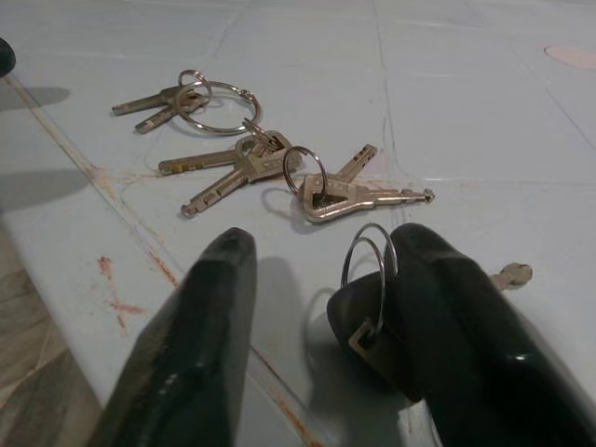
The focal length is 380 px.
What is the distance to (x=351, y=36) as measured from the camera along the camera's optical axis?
28.2cm

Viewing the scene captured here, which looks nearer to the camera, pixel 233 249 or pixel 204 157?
pixel 233 249

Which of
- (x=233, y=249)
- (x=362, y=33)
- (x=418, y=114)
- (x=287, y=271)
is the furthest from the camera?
(x=362, y=33)

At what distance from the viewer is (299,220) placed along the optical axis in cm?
13.9

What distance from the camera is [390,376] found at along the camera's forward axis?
0.09 meters

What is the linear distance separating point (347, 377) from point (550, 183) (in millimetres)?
138

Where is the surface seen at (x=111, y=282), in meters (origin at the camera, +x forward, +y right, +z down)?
(0.113, -0.055, 0.019)

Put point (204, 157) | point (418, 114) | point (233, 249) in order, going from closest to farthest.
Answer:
point (233, 249) → point (204, 157) → point (418, 114)

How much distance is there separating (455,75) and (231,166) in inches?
6.94

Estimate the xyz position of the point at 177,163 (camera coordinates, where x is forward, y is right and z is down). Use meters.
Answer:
(0.153, -0.048, -0.023)

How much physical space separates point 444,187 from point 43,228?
152 mm

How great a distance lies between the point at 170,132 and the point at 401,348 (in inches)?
5.26

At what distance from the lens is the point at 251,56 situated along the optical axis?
0.24 meters

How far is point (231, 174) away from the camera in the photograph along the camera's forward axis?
0.15 m

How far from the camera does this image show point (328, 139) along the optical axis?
0.583 ft

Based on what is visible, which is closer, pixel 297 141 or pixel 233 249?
pixel 233 249

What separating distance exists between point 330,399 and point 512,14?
435 mm

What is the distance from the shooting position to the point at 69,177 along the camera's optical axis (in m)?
0.14

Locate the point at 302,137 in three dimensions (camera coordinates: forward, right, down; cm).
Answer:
(17.7, 0.3, -3.9)

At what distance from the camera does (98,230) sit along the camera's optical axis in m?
0.13

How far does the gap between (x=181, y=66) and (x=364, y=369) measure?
0.19 metres

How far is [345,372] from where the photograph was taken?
0.10 m

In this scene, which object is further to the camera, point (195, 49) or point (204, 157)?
point (195, 49)
